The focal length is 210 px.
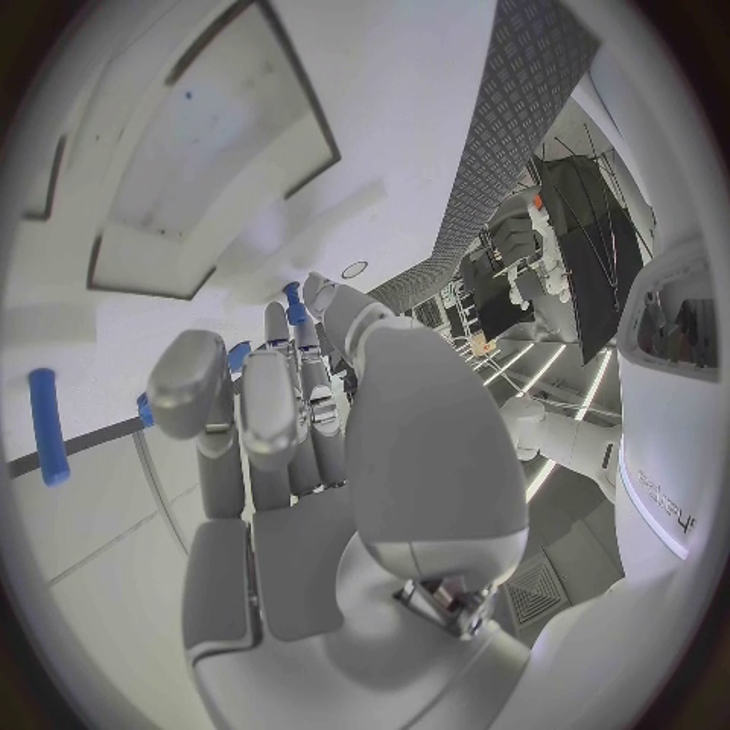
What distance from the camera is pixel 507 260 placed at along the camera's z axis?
112.1cm

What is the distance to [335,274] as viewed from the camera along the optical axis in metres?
0.145
